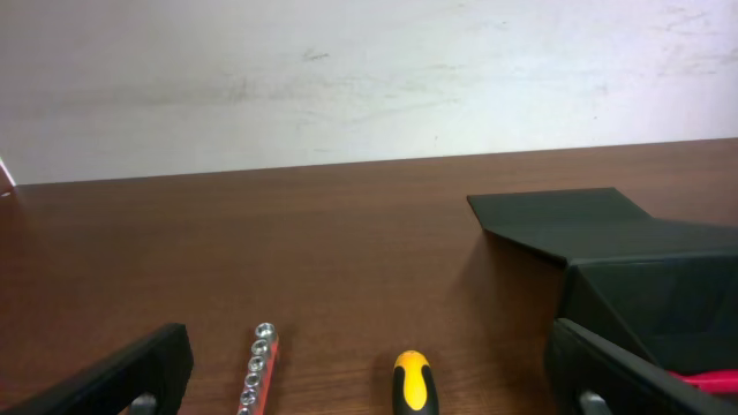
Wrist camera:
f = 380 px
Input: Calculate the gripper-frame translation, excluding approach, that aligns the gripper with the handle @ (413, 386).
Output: Right 2.8 cm, then down 13.1 cm
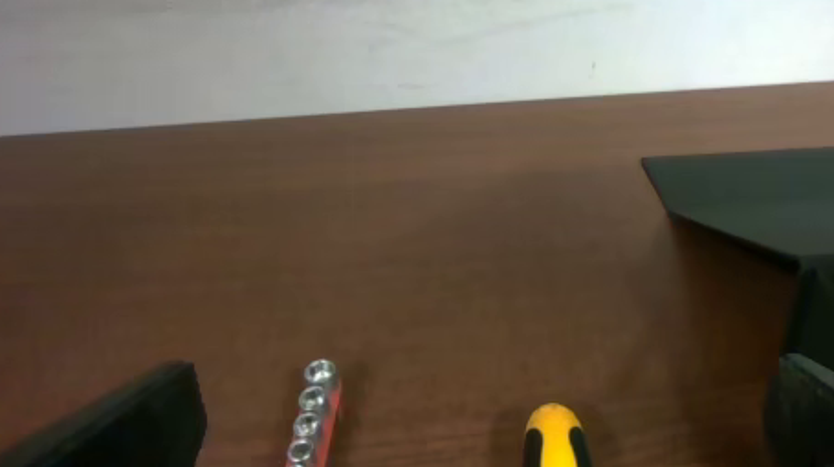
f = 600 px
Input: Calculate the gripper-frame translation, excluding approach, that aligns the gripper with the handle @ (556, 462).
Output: Right 2.8 cm, then down 13.0 cm
